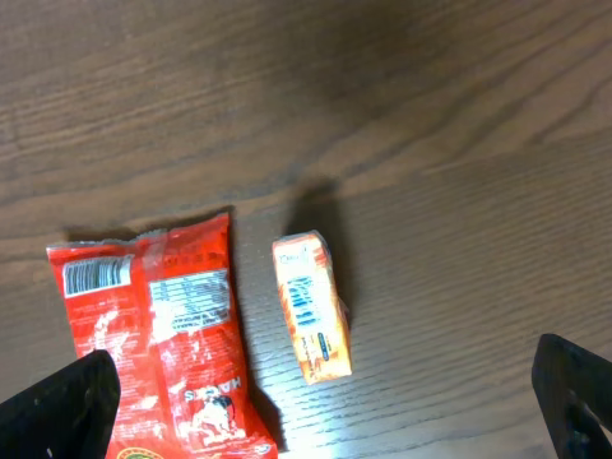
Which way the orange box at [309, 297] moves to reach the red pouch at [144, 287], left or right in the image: left.
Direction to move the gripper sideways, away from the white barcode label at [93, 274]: right.
